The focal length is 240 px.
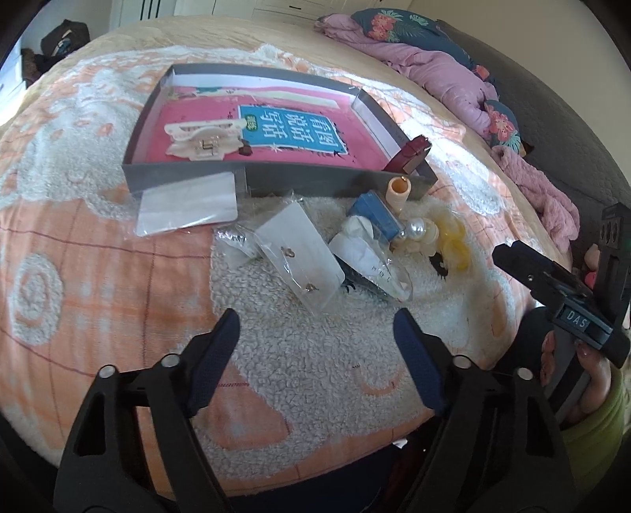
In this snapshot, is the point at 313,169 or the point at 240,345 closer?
the point at 240,345

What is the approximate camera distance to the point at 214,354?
80 millimetres

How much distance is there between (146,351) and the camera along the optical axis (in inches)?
3.99

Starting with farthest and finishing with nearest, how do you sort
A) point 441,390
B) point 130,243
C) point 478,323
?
point 478,323
point 130,243
point 441,390

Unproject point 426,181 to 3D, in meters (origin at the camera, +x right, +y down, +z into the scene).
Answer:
(0.123, -0.077, 0.240)

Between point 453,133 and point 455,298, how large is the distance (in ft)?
1.65

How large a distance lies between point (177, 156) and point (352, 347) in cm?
20.2

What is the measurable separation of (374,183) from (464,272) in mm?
135

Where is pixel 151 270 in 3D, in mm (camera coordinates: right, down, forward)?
(-101, 12, 125)

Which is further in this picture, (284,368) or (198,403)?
(284,368)

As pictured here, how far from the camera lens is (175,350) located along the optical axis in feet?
0.36

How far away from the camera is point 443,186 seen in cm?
30.1

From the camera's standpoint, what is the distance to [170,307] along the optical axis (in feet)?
0.39

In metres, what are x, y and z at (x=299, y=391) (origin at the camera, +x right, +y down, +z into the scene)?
(-0.009, 0.080, 0.123)

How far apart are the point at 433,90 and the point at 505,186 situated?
29.49 inches

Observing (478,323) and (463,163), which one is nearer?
(478,323)

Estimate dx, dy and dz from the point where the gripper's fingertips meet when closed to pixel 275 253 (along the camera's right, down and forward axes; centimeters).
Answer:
(-2.1, -3.4, 0.1)

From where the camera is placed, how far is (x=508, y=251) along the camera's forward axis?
14.0 centimetres

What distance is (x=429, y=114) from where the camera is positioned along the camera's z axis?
55.4 centimetres

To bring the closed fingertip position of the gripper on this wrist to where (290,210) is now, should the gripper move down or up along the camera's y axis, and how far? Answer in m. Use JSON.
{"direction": "up", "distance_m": 0.060}

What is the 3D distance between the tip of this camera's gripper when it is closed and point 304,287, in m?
0.02

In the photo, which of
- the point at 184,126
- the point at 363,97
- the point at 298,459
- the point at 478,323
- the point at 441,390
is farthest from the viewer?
the point at 363,97

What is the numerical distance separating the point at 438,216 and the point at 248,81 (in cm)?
31.7

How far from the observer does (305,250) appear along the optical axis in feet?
0.48

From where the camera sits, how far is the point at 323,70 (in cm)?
41.8

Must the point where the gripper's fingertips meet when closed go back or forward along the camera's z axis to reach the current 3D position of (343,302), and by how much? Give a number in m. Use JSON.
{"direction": "forward", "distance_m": 0.031}

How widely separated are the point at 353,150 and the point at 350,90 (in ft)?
0.51
